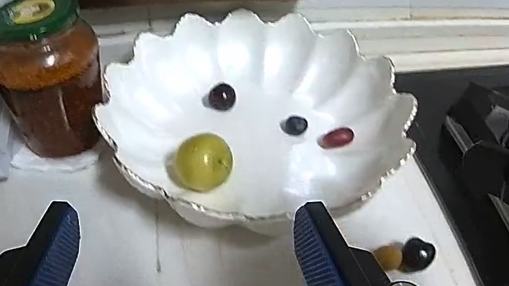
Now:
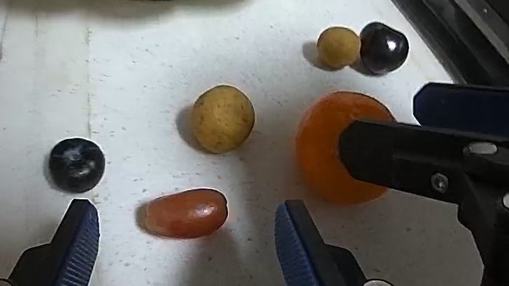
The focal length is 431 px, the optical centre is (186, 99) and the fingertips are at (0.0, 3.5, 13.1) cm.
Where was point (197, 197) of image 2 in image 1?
out of view
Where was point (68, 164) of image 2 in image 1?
out of view
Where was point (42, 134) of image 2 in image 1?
out of view
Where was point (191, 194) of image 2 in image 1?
out of view
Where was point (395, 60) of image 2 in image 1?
[425, 263]
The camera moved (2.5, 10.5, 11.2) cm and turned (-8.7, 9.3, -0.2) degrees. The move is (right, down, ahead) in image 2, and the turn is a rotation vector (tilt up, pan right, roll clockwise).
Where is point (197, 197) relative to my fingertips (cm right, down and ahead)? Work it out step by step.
Match in image 1: out of view, so can't triangulate
Estimated depth ≈ 15.0 cm
Right of the camera = (x − centre x) × depth ÷ focal length = (197 − 186) × 15.0 ÷ 431 = 0.4 cm
Down from the camera = (y − centre y) × depth ÷ focal length = (197 − 99) × 15.0 ÷ 431 = 3.4 cm
Offset = (right, down, depth) − fingertips = (0.4, 3.4, 15.0) − (0.0, 3.5, 13.1) = (0.4, -0.1, 1.9) cm
Between the fingers? no
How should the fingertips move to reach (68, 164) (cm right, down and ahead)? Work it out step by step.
Match in image 1: out of view, so can't triangulate
Estimated depth ≈ 15.7 cm
Right of the camera ≈ -4.4 cm
Down from the camera ≈ 2.5 cm
Offset = (right, down, depth) − fingertips = (-4.4, 2.5, 15.7) − (0.0, 3.5, 13.1) = (-4.4, -1.0, 2.6) cm
Between the fingers? no
